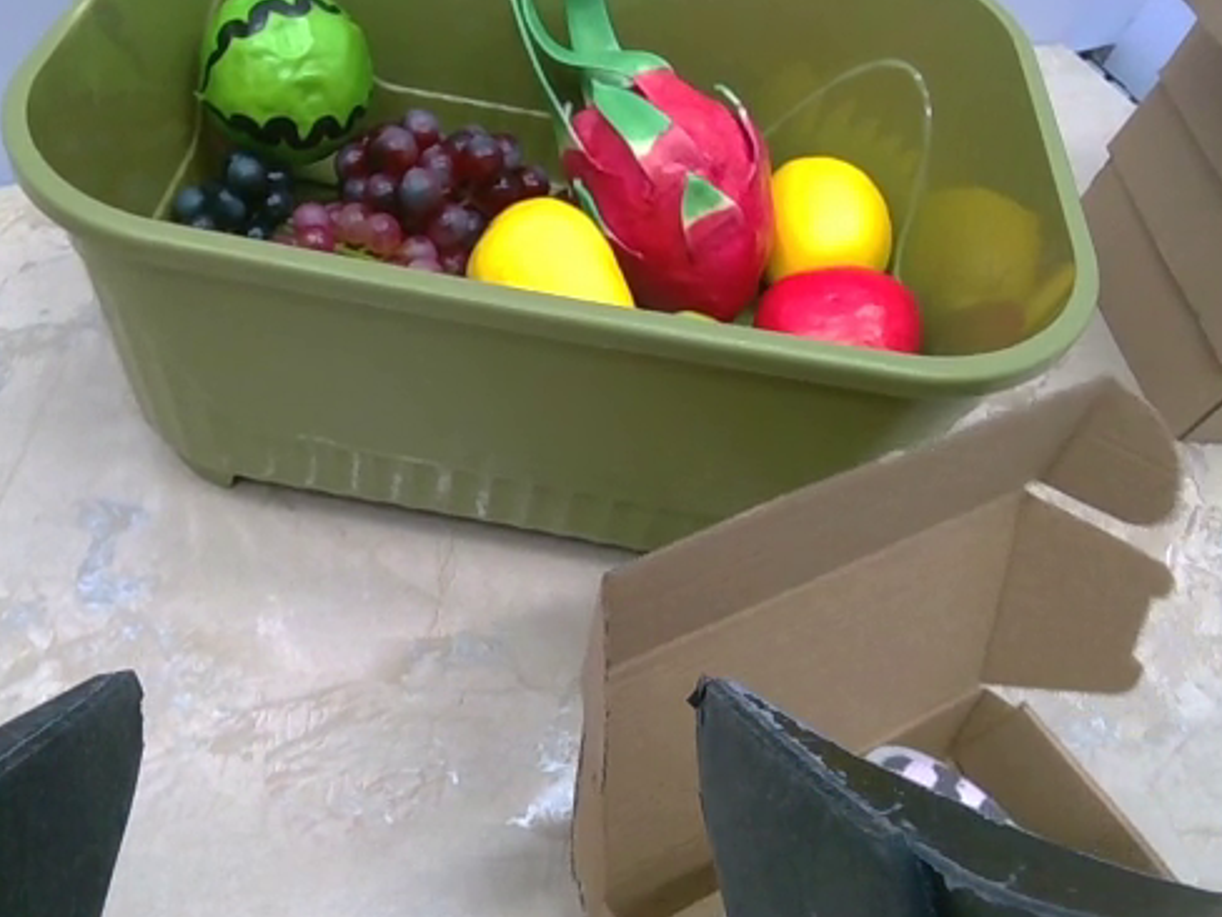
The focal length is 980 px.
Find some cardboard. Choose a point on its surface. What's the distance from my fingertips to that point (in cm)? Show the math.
Where the fingertips would meet: pixel (415, 700), depth ≈ 14.8 cm
Cardboard: pixel (1200, 394), depth ≈ 50.3 cm
Ahead = object depth − fingertip depth = 50.3 − 14.8 = 35.5 cm
Right of the fingertips ≈ 38.9 cm
Down from the fingertips ≈ -10.0 cm
Distance = √(ahead² + right² + down²) = √(35.5² + 38.9² + (-10.0)²) = 53.6 cm
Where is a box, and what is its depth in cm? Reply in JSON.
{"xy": [912, 582], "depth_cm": 30.8}
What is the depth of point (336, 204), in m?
0.47
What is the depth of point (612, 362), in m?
0.32
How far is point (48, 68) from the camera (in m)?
0.34
